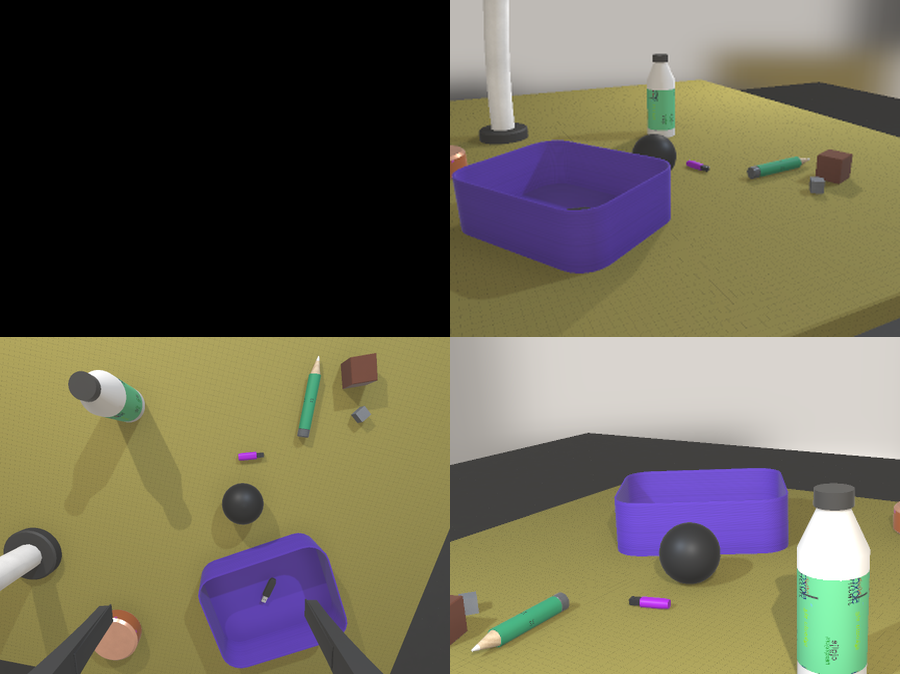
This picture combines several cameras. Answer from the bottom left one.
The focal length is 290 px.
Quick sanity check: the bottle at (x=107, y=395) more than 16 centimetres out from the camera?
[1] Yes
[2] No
[1]
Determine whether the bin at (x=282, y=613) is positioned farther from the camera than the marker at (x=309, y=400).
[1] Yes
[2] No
[1]
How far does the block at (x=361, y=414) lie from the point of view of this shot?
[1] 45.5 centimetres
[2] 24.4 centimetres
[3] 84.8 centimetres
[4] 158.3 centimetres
[1]
